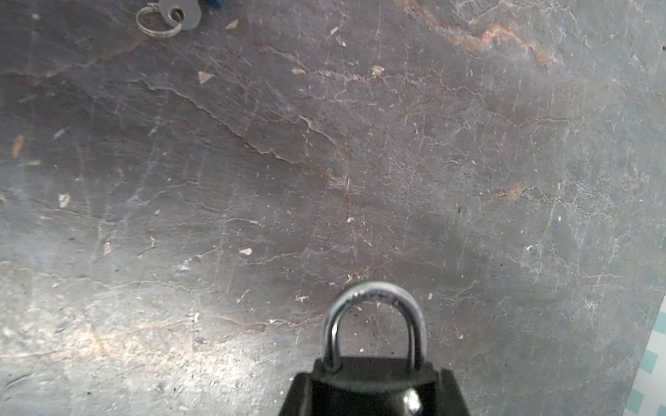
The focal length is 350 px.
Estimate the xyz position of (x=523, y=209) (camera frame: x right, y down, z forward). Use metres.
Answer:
(0.157, 0.001, 0.275)

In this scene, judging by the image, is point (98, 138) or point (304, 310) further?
point (304, 310)

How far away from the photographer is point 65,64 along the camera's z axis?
134mm

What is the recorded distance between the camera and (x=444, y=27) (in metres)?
0.206

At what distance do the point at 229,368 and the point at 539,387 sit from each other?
0.315m

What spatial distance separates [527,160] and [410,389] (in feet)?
0.795

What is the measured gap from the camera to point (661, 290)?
1.523 feet

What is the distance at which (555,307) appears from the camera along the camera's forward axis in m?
0.328

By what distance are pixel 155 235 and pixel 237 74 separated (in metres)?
0.074

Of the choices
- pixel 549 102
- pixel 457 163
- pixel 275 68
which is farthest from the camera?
pixel 549 102

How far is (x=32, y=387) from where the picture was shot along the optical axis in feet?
0.491

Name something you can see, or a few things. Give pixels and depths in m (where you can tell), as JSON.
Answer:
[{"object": "split ring", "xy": [153, 23]}, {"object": "held padlock", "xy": [372, 414], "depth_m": 0.081}, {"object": "desk", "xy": [457, 162], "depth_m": 0.231}, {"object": "grey table", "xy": [402, 162], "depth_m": 0.210}]

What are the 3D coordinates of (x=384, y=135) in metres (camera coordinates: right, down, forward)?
(0.031, -0.040, 0.201)

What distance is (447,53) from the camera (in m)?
0.210

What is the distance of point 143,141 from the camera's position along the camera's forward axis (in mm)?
149

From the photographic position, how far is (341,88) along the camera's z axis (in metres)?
0.183

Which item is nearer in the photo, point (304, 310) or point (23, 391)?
point (23, 391)

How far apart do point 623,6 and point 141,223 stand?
41.4 centimetres
